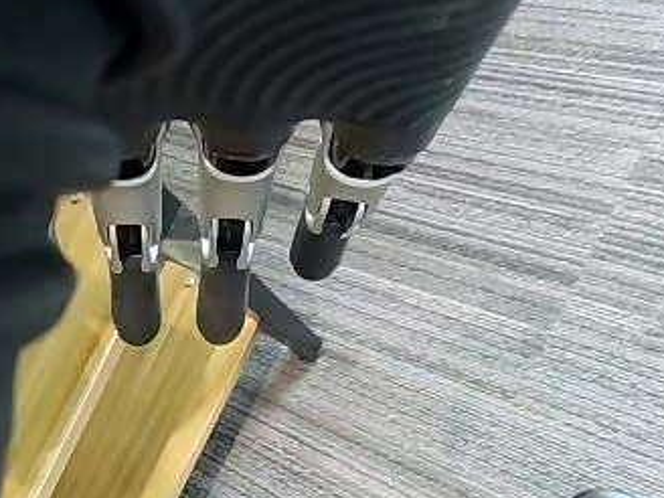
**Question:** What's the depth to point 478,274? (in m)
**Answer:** ~0.627 meters

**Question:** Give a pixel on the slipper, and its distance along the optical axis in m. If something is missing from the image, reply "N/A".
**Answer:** N/A

